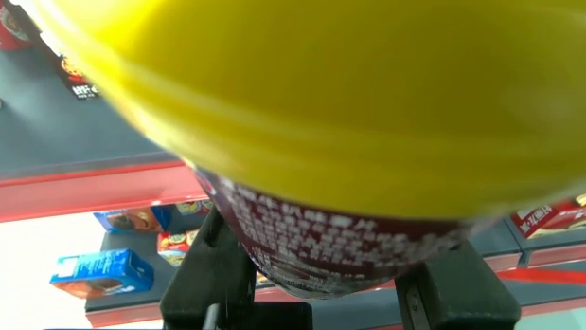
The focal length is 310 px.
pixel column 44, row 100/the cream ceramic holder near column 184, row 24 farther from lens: cream ceramic holder not found
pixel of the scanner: not in this picture
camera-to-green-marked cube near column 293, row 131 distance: not found
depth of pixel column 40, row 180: 24.9 centimetres
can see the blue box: 1
